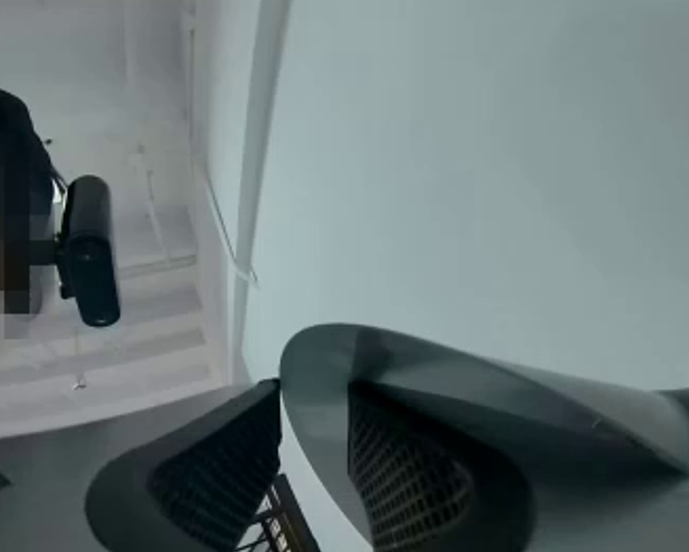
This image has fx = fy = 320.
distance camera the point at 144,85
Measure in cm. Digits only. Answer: 127.7
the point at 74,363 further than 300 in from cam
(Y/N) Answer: N
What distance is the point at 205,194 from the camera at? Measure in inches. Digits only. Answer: 61.4
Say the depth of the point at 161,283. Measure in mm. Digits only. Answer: 3070
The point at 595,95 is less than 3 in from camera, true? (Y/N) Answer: N
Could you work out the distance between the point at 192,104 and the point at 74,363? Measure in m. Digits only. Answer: 3.778
